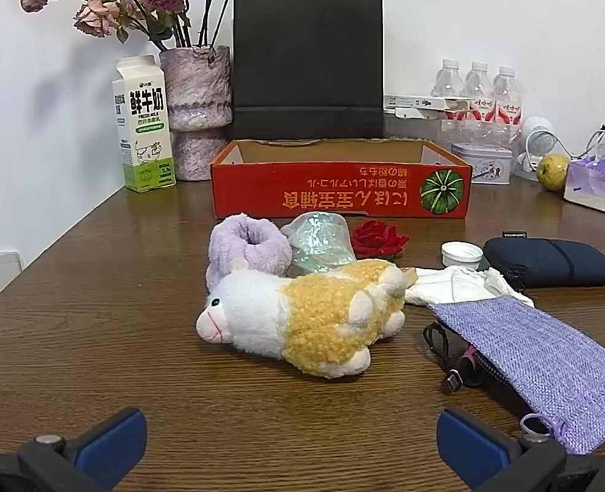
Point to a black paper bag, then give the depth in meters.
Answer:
[308, 65], 0.734 meters

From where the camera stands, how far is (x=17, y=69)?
79.9cm

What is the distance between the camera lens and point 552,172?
0.738 m

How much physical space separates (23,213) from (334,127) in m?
0.723

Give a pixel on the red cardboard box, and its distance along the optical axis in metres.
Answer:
[341,187], 0.557 metres

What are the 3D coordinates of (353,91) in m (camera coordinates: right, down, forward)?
(0.087, -0.265, 0.748)

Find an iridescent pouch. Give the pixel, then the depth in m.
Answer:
(319,240), 0.360 m

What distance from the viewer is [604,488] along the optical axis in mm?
60

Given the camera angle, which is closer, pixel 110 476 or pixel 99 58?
pixel 110 476

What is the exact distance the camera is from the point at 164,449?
0.215 metres

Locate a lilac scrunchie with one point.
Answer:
(247, 246)

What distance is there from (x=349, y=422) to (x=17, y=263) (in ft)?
3.316

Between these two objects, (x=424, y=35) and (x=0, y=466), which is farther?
(x=424, y=35)

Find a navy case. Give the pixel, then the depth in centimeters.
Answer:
(548, 260), 38.0 centimeters

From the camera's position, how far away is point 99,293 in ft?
1.275

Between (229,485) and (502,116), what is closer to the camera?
(229,485)

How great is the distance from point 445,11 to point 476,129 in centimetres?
25.1

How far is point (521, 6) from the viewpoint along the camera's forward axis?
0.791 metres

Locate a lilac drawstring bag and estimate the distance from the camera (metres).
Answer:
(539, 362), 0.243 metres

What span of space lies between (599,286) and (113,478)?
454mm

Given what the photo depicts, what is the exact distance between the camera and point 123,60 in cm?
69.2

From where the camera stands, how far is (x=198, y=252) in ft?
1.555

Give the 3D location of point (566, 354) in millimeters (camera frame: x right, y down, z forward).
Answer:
(171, 65, 252)
